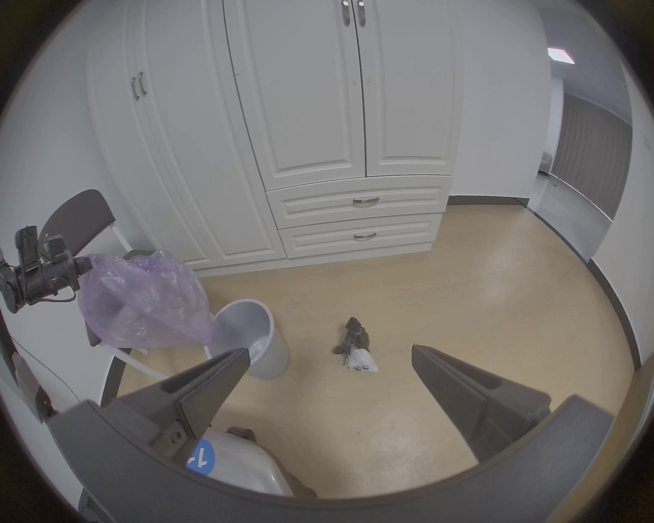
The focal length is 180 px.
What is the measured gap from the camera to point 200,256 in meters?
0.864

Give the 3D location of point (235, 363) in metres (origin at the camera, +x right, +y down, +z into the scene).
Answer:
(-0.046, 0.050, 0.075)

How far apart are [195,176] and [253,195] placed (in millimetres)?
264

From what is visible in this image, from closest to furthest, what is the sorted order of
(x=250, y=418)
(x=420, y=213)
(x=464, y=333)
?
(x=250, y=418), (x=464, y=333), (x=420, y=213)

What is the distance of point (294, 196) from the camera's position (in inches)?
26.56

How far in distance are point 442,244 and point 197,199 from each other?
51.98 inches

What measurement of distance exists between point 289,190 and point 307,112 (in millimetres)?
292

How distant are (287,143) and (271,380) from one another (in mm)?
842

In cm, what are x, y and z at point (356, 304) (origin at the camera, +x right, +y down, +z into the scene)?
(12.8, 18.2, 75.4)

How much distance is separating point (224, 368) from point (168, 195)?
923mm

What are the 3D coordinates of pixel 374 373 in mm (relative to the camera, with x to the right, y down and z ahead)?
(165, 382, 538)

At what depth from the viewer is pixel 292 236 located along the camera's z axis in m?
0.812

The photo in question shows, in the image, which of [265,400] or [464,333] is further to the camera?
[464,333]

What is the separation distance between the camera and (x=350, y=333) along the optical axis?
53.0 centimetres

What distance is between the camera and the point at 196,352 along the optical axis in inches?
25.09

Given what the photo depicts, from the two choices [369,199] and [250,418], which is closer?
[250,418]

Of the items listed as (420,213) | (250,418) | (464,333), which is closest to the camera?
(250,418)

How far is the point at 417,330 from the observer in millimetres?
623

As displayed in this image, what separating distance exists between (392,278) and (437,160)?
56.0 cm

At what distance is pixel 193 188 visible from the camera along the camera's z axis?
0.602 meters

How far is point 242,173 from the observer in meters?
0.594

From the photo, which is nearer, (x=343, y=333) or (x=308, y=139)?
(x=308, y=139)

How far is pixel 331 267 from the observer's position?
0.937 m
